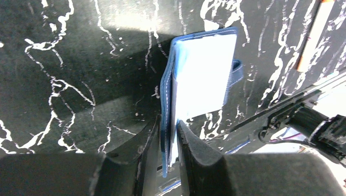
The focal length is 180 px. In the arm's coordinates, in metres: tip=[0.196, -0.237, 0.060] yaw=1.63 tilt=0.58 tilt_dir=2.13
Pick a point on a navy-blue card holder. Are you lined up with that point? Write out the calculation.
Navy-blue card holder: at (203, 73)
Spot straight below the gripper: (167, 120)
Offset right in the image: about 0.065 m
Offset up in the image: about 0.012 m
Image right, in the arm's axes = (cos(yaw), sin(yaw)) = (cos(1.63), sin(1.63)) = (-0.059, 0.998)
Image up, in the arm's axes = (-sin(yaw), cos(yaw)) = (-0.998, -0.059)
Move = offset right * image right + offset up * image up = 0.065 * (-0.059, 0.998) + 0.012 * (-0.998, -0.059) = (-0.016, 0.064) m
Target = tip + move = (0.196, -0.237) + (-0.016, 0.064) = (0.180, -0.173) m
Distance to move = sqrt((-0.016)^2 + 0.064^2) = 0.066 m
Lined up (within 0.02 m)? 0.066 >= 0.02, so no
